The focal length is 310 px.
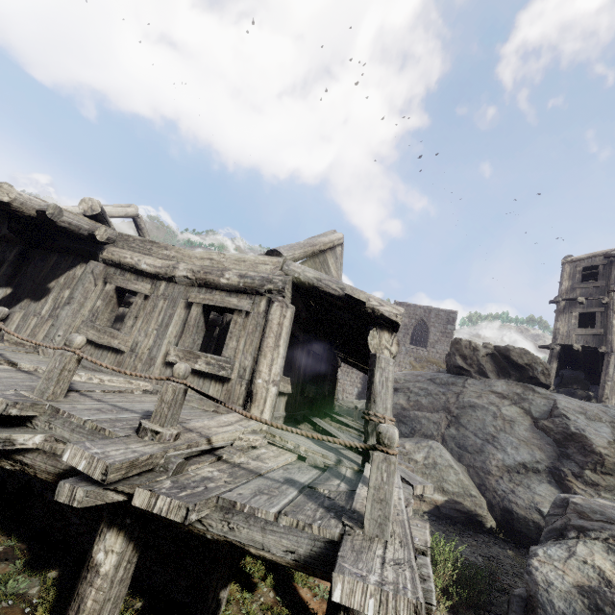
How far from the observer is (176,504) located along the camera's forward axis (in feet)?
7.38

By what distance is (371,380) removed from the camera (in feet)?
16.4

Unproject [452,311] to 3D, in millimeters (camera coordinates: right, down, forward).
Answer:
(14006, 419, 29781)

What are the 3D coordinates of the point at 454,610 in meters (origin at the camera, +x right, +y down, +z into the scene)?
(2.71, 5.60, 5.68)

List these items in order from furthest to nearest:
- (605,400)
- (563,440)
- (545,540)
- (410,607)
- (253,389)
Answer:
(605,400)
(563,440)
(545,540)
(253,389)
(410,607)

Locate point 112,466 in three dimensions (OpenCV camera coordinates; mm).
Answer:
(-1442, 1179, 2279)

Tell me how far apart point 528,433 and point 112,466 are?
45.6 ft

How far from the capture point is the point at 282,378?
20.6 feet

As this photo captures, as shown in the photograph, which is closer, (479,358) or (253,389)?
(253,389)

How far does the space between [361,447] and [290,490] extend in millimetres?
1010

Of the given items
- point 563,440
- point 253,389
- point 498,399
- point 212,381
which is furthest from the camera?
point 498,399

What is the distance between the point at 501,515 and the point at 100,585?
39.4ft

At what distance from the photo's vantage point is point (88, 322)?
6469 mm

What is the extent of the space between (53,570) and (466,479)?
11636 millimetres

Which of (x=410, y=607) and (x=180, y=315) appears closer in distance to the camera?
(x=410, y=607)

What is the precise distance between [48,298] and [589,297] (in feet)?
77.3

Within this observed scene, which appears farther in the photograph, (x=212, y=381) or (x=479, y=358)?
(x=479, y=358)

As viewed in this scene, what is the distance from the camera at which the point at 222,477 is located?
3043 mm

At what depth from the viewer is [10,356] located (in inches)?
182

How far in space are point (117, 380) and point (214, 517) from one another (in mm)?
3548

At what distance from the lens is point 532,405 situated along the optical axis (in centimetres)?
1227

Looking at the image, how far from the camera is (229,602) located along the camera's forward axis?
15.3 ft

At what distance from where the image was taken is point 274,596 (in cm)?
507
